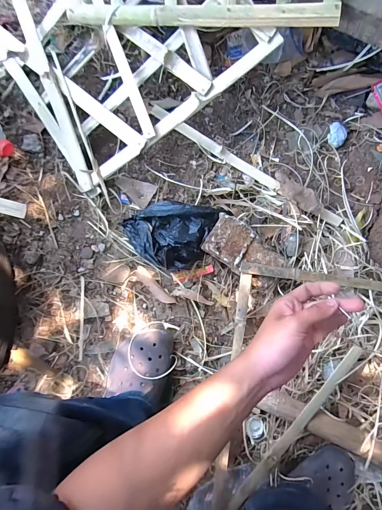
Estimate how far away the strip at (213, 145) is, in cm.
71.3
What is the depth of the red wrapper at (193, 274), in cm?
67.5
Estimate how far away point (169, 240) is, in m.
0.627
